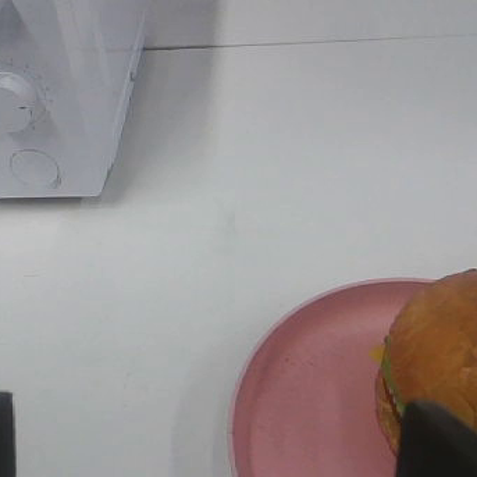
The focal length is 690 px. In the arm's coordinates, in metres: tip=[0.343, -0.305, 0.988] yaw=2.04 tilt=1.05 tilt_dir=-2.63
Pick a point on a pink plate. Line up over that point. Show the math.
Pink plate: at (310, 441)
Going straight down, the gripper lands: below the picture
Gap right in the picture ~ 0.041 m
Gap up in the picture ~ 0.116 m
Picture right, in the arm's axes = (cos(yaw), sin(yaw)) = (cos(2.04), sin(2.04)) = (-0.452, 0.892)
Picture up, in the arm's axes = (-sin(yaw), cos(yaw)) = (-0.892, -0.452)
Move = gap right * picture right + gap up * picture up = 0.041 * (-0.452, 0.892) + 0.116 * (-0.892, -0.452) = (-0.122, -0.016) m
New position = tip + move = (0.343, -0.305) + (-0.122, -0.016) = (0.221, -0.321) m
Length of the move = sqrt((-0.122)**2 + (-0.016)**2) = 0.123 m
Lined up already (within 0.02 m)? 0.123 >= 0.02, so no
